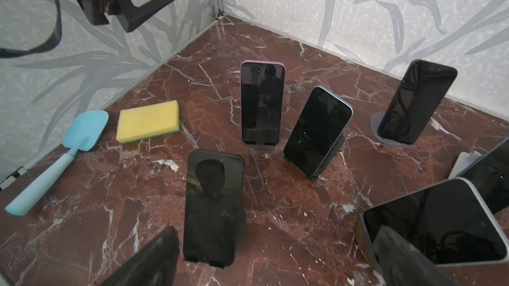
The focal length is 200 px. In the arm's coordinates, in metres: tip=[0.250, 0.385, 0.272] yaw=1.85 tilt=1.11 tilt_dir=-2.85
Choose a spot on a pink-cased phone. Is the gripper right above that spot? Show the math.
Pink-cased phone: at (262, 100)
Going straight down, the gripper lands at: (277, 267)
Gap right in the picture: about -0.019 m
Gap up in the picture: about 0.213 m
Picture right, in the arm's axes = (cos(yaw), sin(yaw)) = (cos(1.85), sin(1.85)) = (-0.276, 0.961)
Picture up, in the arm's axes = (-sin(yaw), cos(yaw)) = (-0.961, -0.276)
Move = gap right * picture right + gap up * picture up = -0.019 * (-0.276, 0.961) + 0.213 * (-0.961, -0.276) = (-0.199, -0.077) m
New position = tip + move = (0.250, 0.385) + (-0.199, -0.077) = (0.051, 0.308) m
Distance to move = sqrt((-0.199)^2 + (-0.077)^2) = 0.213 m
Lined up (within 0.02 m)? 0.213 >= 0.02, so no
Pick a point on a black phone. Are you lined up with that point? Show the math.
Black phone: at (213, 204)
Going straight down, the gripper lands at: (277, 267)
Gap right in the picture: about -0.078 m
Gap up in the picture: about 0.059 m
Picture right, in the arm's axes = (cos(yaw), sin(yaw)) = (cos(1.85), sin(1.85)) = (-0.276, 0.961)
Picture up, in the arm's axes = (-sin(yaw), cos(yaw)) = (-0.961, -0.276)
Move = gap right * picture right + gap up * picture up = -0.078 * (-0.276, 0.961) + 0.059 * (-0.961, -0.276) = (-0.035, -0.091) m
New position = tip + move = (0.250, 0.385) + (-0.035, -0.091) = (0.215, 0.294) m
Distance to move = sqrt((-0.035)^2 + (-0.091)^2) = 0.097 m
Lined up (within 0.02 m)? 0.097 >= 0.02, so no
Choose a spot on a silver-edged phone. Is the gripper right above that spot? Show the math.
Silver-edged phone: at (434, 226)
Going straight down, the gripper lands at: (277, 267)
Gap right in the picture: about 0.176 m
Gap up in the picture: about 0.027 m
Picture right, in the arm's axes = (cos(yaw), sin(yaw)) = (cos(1.85), sin(1.85)) = (-0.276, 0.961)
Picture up, in the arm's axes = (-sin(yaw), cos(yaw)) = (-0.961, -0.276)
Move = gap right * picture right + gap up * picture up = 0.176 * (-0.276, 0.961) + 0.027 * (-0.961, -0.276) = (-0.075, 0.162) m
New position = tip + move = (0.250, 0.385) + (-0.075, 0.162) = (0.175, 0.547) m
Distance to move = sqrt((-0.075)^2 + 0.162^2) = 0.179 m
Lined up (within 0.02 m)? 0.179 >= 0.02, so no
